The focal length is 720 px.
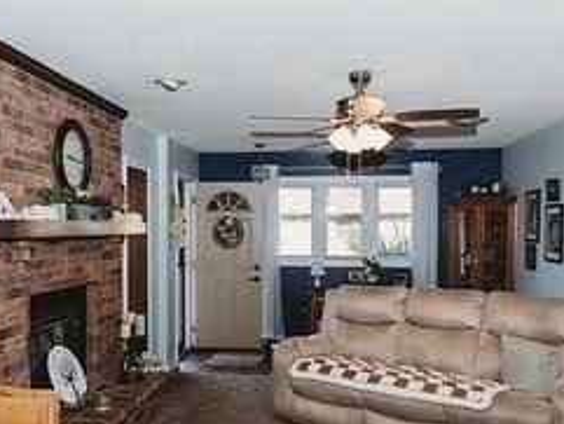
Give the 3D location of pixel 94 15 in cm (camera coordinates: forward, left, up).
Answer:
(308, 79, 81)

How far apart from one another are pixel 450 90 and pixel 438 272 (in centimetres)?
365

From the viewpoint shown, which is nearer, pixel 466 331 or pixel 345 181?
pixel 466 331

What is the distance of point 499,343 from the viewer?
4809 millimetres

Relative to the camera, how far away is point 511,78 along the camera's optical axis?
443 cm

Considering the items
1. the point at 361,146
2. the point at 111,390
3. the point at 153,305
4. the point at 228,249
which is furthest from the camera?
the point at 228,249

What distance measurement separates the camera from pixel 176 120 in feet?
19.3

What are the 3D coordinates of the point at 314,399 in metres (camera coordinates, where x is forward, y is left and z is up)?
(4.88, -0.22, -1.30)

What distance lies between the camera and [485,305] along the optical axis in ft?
16.5

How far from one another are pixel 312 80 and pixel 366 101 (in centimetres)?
70

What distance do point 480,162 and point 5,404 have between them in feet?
20.8

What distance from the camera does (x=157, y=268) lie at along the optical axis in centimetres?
666

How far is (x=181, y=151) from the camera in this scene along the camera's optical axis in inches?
296

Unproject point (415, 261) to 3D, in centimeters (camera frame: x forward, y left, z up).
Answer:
(794, -143, -56)

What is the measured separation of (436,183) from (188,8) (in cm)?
547

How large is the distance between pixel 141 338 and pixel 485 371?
100 inches

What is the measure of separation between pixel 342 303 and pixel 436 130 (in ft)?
4.91

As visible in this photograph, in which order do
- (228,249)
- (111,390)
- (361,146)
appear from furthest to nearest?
(228,249) → (111,390) → (361,146)

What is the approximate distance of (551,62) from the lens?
404 cm

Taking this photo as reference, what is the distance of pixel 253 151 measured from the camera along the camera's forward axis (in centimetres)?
811

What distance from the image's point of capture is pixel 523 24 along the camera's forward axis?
3.32 meters

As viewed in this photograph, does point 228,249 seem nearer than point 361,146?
No
